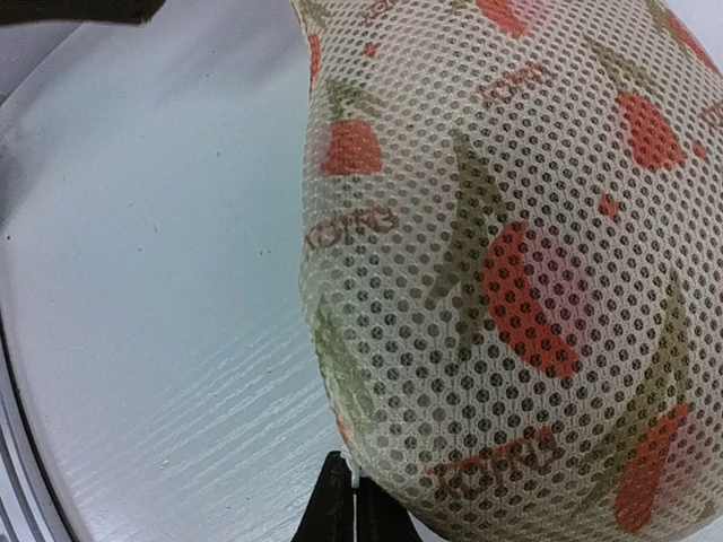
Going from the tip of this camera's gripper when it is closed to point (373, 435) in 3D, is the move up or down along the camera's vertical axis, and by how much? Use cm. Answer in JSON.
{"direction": "up", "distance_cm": 1.9}

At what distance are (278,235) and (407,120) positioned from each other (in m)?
0.075

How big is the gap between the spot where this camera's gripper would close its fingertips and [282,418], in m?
0.044

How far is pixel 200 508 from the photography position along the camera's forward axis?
0.125m

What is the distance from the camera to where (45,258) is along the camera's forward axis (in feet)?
0.575

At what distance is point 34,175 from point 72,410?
167 millimetres

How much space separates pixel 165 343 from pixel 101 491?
0.270 ft

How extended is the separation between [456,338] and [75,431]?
18.0 cm

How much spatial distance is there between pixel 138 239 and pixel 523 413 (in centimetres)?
17.0

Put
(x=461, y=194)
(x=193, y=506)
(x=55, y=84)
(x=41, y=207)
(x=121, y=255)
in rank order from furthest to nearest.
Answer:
(x=55, y=84)
(x=41, y=207)
(x=121, y=255)
(x=193, y=506)
(x=461, y=194)

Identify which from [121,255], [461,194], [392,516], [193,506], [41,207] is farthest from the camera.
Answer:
[41,207]

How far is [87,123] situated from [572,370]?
28.0 cm

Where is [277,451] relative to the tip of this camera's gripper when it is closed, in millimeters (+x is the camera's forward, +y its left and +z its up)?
(33, 28, -13)

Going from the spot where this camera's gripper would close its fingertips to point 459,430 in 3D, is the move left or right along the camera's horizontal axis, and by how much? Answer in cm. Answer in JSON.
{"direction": "right", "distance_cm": 2.0}

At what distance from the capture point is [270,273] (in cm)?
14.6

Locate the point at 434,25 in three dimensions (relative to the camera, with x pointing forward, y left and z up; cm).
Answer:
(10.0, -2.4, 7.5)

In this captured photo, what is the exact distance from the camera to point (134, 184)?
0.568 ft

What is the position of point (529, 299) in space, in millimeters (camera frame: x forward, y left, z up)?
(77, -38, -6)

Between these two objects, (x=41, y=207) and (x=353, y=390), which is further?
(x=41, y=207)

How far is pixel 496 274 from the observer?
7.9 centimetres

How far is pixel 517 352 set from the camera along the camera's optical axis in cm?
7.5

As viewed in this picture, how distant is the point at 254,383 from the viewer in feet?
0.443

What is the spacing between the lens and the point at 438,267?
80 mm

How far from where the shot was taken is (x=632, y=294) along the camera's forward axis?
75 mm

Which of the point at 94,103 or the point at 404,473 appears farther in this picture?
the point at 94,103

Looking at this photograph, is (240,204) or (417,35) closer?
(417,35)

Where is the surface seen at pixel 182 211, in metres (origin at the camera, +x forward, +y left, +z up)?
(0.162, 0.077, 0.027)
